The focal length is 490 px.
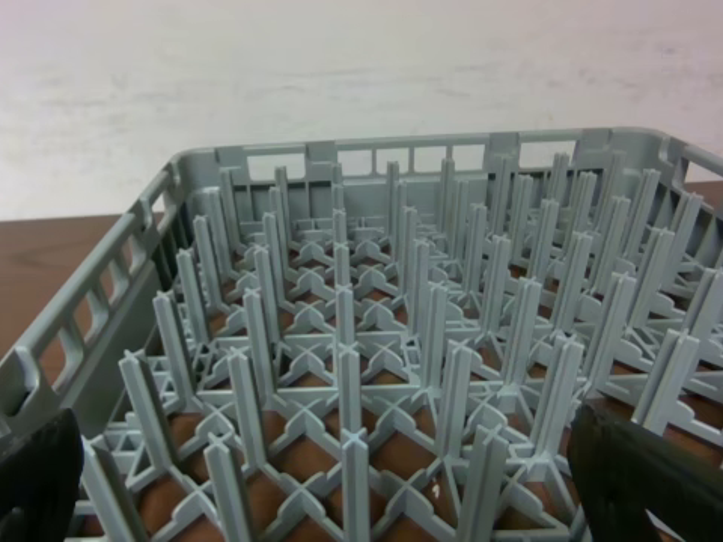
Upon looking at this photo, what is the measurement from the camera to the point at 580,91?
1.876 feet

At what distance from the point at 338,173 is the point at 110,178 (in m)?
0.29

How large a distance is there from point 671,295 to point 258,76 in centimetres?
45.4

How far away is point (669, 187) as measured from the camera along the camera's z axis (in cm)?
47.6

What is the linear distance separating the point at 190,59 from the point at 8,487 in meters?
0.54

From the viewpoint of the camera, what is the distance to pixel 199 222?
392 mm

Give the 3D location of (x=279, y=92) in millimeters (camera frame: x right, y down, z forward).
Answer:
(-93, -201, 543)

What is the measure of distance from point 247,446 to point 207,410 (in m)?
0.06

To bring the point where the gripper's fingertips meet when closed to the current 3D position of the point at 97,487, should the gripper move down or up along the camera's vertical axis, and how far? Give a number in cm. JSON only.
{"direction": "down", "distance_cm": 5.5}

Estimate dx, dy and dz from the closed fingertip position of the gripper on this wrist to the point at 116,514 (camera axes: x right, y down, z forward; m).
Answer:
(-0.095, 0.069, 0.103)

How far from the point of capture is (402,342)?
1.185 feet

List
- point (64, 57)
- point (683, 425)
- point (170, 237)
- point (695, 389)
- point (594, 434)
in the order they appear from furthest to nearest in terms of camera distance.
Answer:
point (64, 57) → point (170, 237) → point (695, 389) → point (683, 425) → point (594, 434)

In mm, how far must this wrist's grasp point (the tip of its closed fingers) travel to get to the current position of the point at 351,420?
172

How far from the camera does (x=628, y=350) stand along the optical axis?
1.149 feet

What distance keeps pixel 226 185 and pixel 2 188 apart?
32.7cm

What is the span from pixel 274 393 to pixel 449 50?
419mm

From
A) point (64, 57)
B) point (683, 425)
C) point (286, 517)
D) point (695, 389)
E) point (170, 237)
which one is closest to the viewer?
point (286, 517)

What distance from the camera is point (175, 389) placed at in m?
0.31

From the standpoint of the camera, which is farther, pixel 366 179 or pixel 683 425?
pixel 366 179

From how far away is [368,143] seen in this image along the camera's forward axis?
500 mm

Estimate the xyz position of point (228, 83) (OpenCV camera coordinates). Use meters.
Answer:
(-0.149, -0.210, 0.533)

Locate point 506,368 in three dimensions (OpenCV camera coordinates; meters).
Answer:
(0.092, 0.062, 0.320)

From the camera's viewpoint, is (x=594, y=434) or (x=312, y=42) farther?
(x=312, y=42)

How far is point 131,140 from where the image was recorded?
21.76 inches

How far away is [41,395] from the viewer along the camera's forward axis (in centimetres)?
23.5

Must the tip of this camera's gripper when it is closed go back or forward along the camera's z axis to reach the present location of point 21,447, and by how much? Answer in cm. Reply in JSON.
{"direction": "back", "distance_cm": 2.1}

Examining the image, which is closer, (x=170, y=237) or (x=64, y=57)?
(x=170, y=237)
